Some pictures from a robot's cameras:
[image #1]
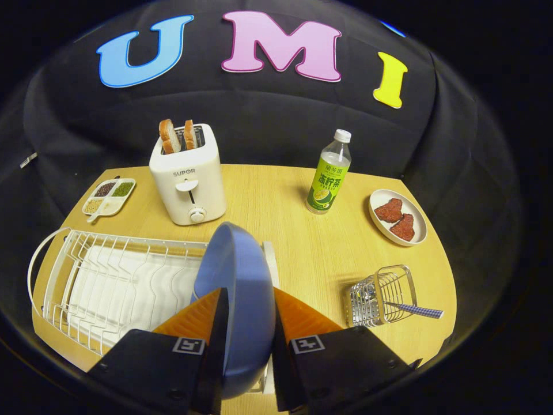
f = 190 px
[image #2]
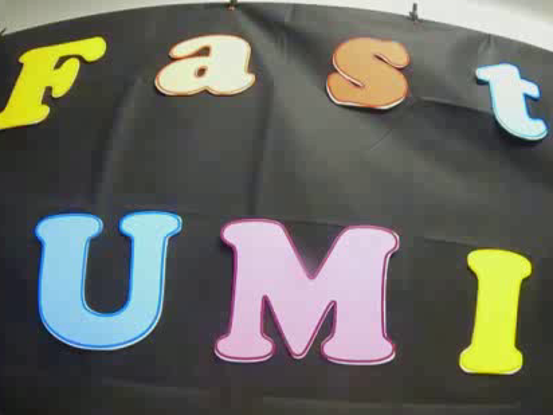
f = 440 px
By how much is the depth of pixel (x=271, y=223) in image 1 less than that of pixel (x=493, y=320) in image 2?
0.408 metres
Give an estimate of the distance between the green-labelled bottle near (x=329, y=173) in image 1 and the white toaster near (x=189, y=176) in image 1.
roughly 0.247 metres
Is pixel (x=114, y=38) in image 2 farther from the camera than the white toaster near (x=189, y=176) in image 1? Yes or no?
yes
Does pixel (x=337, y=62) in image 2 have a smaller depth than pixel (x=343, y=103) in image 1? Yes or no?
no
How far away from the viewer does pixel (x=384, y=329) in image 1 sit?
roughly 0.230 metres
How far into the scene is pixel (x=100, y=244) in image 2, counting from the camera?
roughly 0.830 metres
